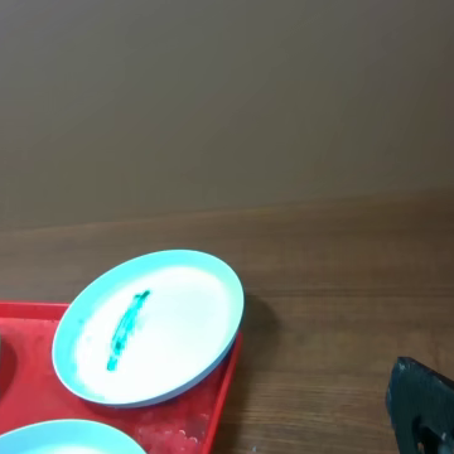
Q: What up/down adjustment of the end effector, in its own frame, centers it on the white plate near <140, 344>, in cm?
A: down: 18.2
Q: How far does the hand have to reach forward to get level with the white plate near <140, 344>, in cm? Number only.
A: 22.2
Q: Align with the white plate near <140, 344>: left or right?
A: left
